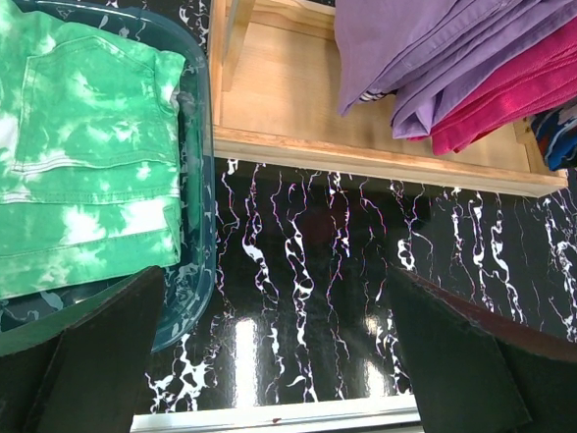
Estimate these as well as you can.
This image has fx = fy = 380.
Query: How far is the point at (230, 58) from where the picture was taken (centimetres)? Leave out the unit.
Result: 45.7
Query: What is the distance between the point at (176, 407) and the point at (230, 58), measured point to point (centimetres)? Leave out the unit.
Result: 39.9
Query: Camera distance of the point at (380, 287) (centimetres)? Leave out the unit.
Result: 51.3
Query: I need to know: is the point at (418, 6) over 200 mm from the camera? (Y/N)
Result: Y
